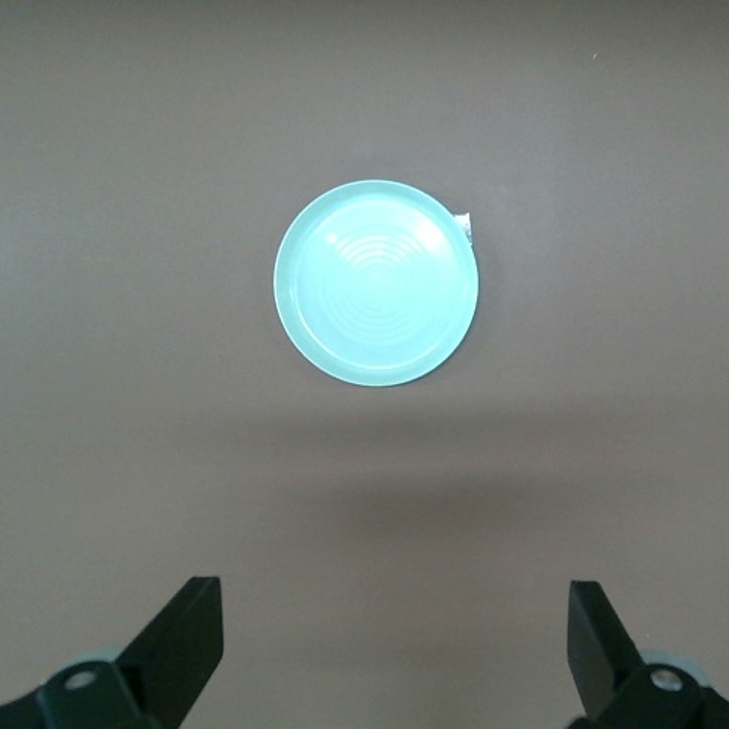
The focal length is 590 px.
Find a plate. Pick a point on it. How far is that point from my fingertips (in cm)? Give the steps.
Where the fingertips would meet: at (397, 593), depth ~ 16.4 cm
Plate: at (374, 266), depth ~ 54.5 cm
Forward = object depth - fingertip depth = 54.5 - 16.4 = 38.1 cm
Right of the fingertips ~ -4.5 cm
Down from the fingertips ~ -15.9 cm
Distance = sqrt(forward**2 + right**2 + down**2) = sqrt(38.1**2 + (-4.5)**2 + (-15.9)**2) = 41.5 cm
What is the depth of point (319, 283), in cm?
54.7
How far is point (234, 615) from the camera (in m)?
0.586
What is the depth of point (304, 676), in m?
0.592
